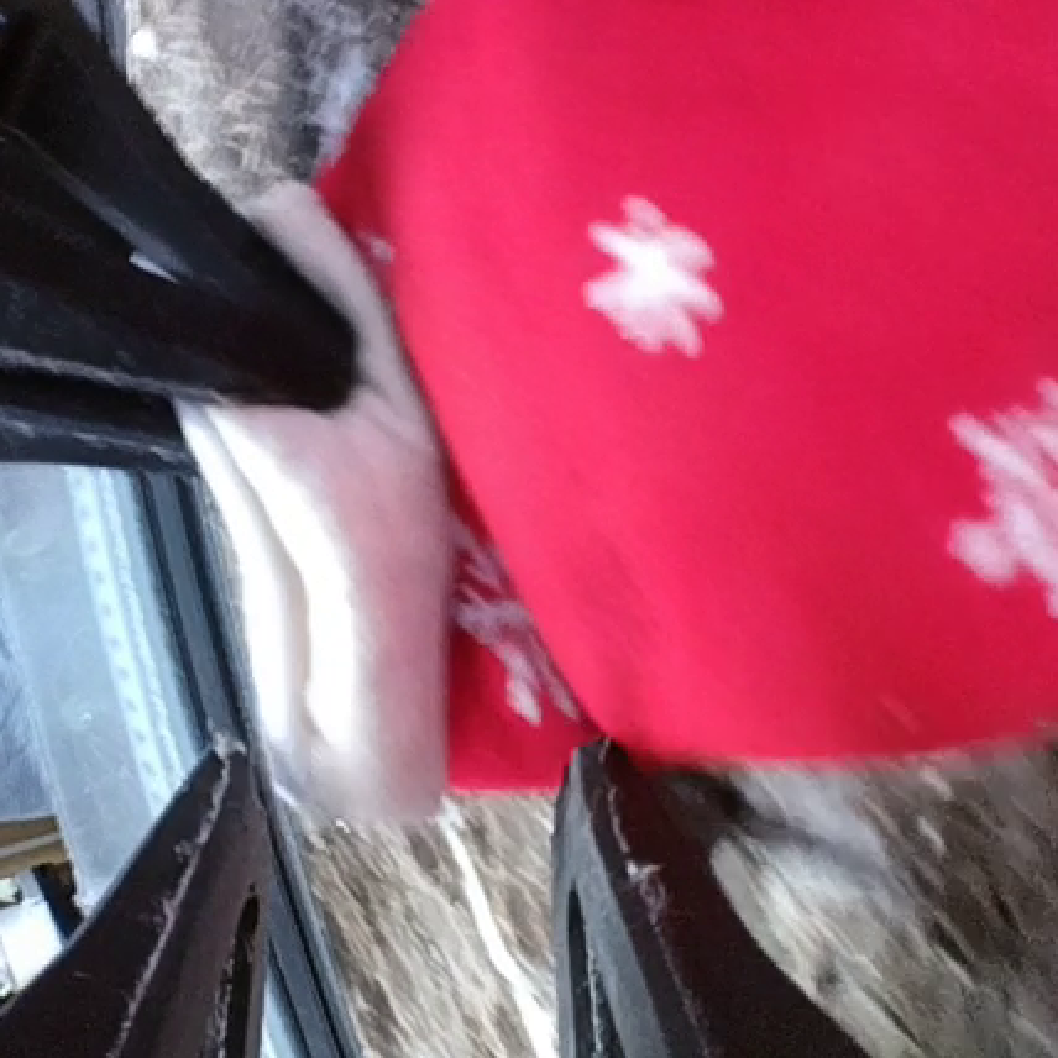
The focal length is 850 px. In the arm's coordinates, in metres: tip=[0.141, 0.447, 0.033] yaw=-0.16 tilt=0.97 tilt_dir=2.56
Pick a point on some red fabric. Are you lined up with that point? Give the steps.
Red fabric: pixel (920, 132)
Where the gripper would land if lowered vertically: (417, 793)
Error right in the image: about 0.037 m
Error up in the image: about 0.060 m
Image right, in the arm's axes = (cos(yaw), sin(yaw)) = (cos(-0.16), sin(-0.16)) = (0.987, -0.159)
Image up, in the arm's axes = (-sin(yaw), cos(yaw)) = (0.159, 0.987)
Move = error right * image right + error up * image up = 0.037 * (0.987, -0.159) + 0.060 * (0.159, 0.987) = (0.046, 0.053) m
New position = tip + move = (0.141, 0.447) + (0.046, 0.053) = (0.187, 0.500) m
Distance to move = sqrt(0.046^2 + 0.053^2) = 0.070 m
Lined up (within 0.02 m)? 0.070 >= 0.02, so no
